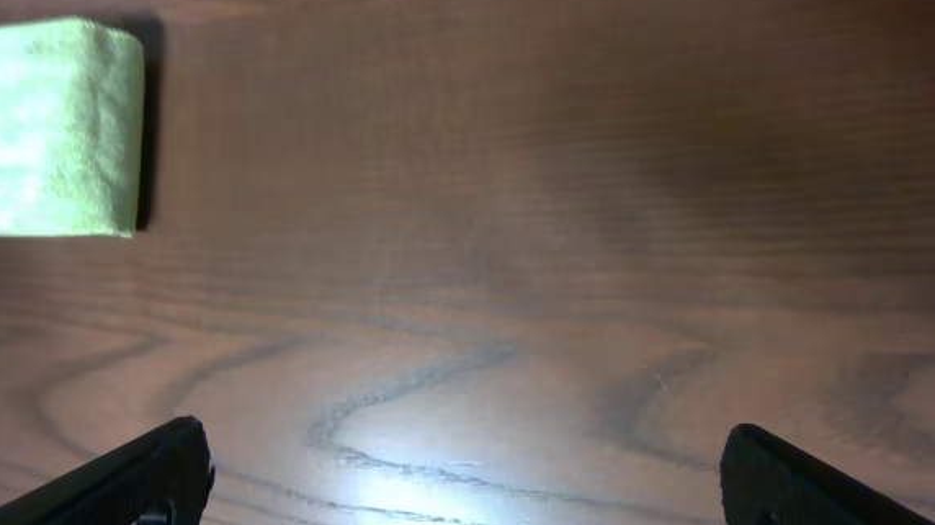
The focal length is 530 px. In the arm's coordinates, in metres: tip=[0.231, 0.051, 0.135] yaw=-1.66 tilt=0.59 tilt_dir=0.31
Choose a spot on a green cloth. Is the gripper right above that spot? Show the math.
Green cloth: pixel (41, 79)
Where the gripper would land: (541, 381)
Error right in the image ≈ -0.249 m
Error up in the image ≈ 0.148 m
Image right, in the arm's axes = (cos(yaw), sin(yaw)) = (cos(-1.66), sin(-1.66)) = (-0.089, -0.996)
Image up, in the arm's axes = (-sin(yaw), cos(yaw)) = (0.996, -0.089)
Move = error right * image right + error up * image up = -0.249 * (-0.089, -0.996) + 0.148 * (0.996, -0.089) = (0.170, 0.235) m
New position = tip + move = (0.231, 0.051) + (0.170, 0.235) = (0.401, 0.286) m
Distance to move = sqrt(0.170^2 + 0.235^2) = 0.290 m
Lined up (within 0.02 m)? 0.290 >= 0.02, so no
